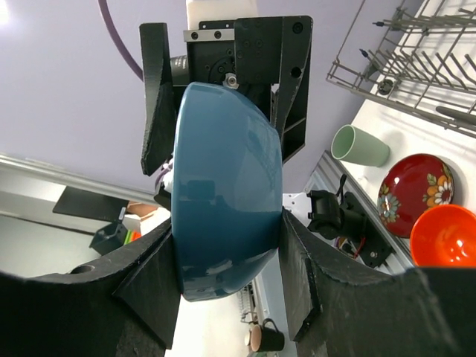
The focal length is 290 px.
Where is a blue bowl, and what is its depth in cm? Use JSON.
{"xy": [227, 193], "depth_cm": 11.7}
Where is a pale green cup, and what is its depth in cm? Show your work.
Position in the image: (354, 145)
Endpoints: (333, 139), (389, 153)
Span in the image = √((389 - 333)² + (153 - 139)²) = 58 px
Actual span ≈ 12.1 cm
Distance = focal length · actual span / span in the image = 290 · 12.1 / 58 = 60.5 cm
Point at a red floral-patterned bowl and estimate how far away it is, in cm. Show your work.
Position in the image: (419, 184)
Endpoints: (380, 218), (445, 164)
Span in the image = √((445 - 380)² + (218 - 164)²) = 85 px
Actual span ≈ 15.7 cm
Distance = focal length · actual span / span in the image = 290 · 15.7 / 85 = 53.6 cm
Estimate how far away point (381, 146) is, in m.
0.63
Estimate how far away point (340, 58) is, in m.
0.74
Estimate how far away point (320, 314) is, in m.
0.06
